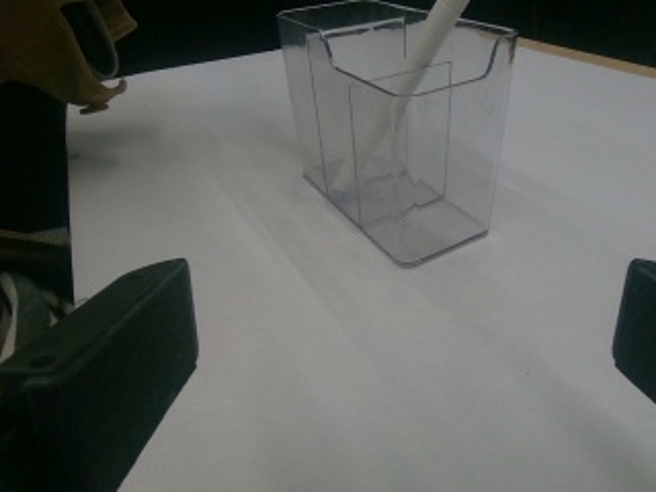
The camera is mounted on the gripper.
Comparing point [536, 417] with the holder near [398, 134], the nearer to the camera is point [536, 417].
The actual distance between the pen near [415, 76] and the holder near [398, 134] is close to 64mm.
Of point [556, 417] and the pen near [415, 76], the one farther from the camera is the pen near [415, 76].
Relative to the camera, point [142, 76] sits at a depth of 543mm.
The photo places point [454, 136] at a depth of 198mm.
